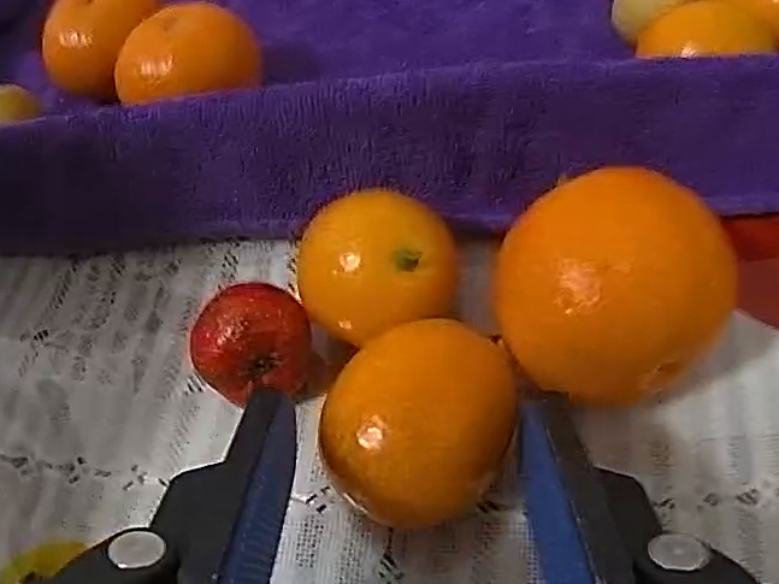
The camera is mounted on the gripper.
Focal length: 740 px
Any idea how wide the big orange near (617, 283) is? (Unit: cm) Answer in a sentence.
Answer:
A grasp on the big orange near (617, 283) requires a jaw opening of about 4cm.
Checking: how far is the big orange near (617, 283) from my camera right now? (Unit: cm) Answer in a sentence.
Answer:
The z-distance from the camera to the big orange near (617, 283) is 11cm.
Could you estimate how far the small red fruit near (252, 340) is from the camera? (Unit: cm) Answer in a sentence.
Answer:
In camera coordinates, the small red fruit near (252, 340) has a depth of 14cm.
